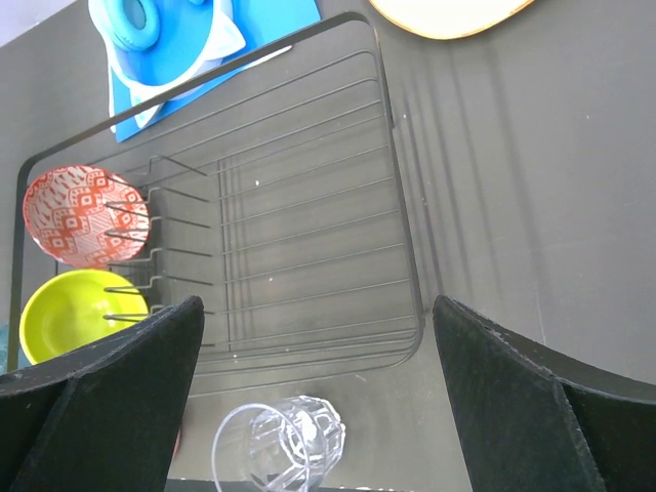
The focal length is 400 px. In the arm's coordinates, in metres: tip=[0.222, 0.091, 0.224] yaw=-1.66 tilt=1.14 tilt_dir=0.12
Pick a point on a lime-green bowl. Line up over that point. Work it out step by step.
Lime-green bowl: pixel (63, 320)
Spot straight below the gripper: (428, 324)
Gap right in the picture ≈ -0.335 m
Gap up in the picture ≈ 0.004 m
Picture right, in the arm's axes = (cos(yaw), sin(yaw)) = (cos(-1.66), sin(-1.66)) = (-0.089, -0.996)
Picture up, in the arm's axes = (-sin(yaw), cos(yaw)) = (0.996, -0.089)
Move = gap right × picture right + gap up × picture up = -0.335 × (-0.089, -0.996) + 0.004 × (0.996, -0.089) = (0.034, 0.333) m
New position = tip + move = (0.222, 0.091) + (0.034, 0.333) = (0.256, 0.424) m
Distance to move = √(0.034² + 0.333²) = 0.335 m
Lined up to begin with (within 0.02 m)? 0.335 ≥ 0.02, so no
